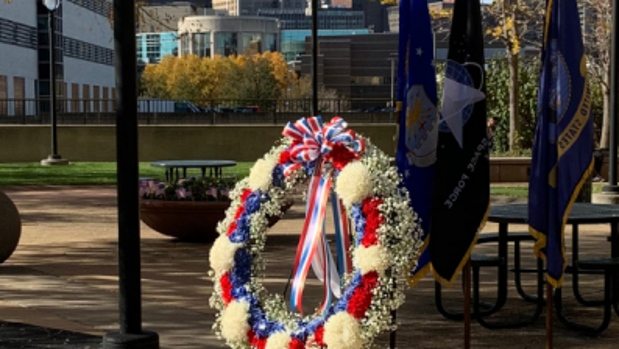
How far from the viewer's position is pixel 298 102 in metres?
49.6

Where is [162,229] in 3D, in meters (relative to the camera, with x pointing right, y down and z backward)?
(-2.15, 0.81, -17.10)

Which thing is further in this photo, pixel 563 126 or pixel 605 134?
pixel 605 134

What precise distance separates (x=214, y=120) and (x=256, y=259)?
3497cm

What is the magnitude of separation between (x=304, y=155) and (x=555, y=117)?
2976 mm

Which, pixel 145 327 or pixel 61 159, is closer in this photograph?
pixel 145 327

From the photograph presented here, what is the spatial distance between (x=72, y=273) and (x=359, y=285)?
929 cm

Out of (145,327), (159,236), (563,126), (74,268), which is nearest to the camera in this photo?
(563,126)

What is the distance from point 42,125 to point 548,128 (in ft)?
111

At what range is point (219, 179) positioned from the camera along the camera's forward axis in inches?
683

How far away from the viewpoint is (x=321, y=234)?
5704 millimetres

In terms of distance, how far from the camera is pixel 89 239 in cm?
1791

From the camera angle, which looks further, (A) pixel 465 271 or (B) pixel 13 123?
(B) pixel 13 123

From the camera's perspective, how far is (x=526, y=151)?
31.6 m

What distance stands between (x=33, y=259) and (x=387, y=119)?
31104 mm

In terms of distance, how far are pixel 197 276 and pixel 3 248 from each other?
96.6 inches

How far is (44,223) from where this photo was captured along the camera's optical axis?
20.1 meters

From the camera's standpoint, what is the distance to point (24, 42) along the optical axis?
65.7 m

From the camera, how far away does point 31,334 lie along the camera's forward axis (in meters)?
10.1

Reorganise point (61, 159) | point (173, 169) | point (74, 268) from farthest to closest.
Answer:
point (61, 159) → point (173, 169) → point (74, 268)

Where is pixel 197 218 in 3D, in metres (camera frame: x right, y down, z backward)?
(-1.61, 0.64, -16.75)

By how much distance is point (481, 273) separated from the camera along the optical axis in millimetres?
14448

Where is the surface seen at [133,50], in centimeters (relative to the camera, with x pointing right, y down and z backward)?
(-128, -90, -846)
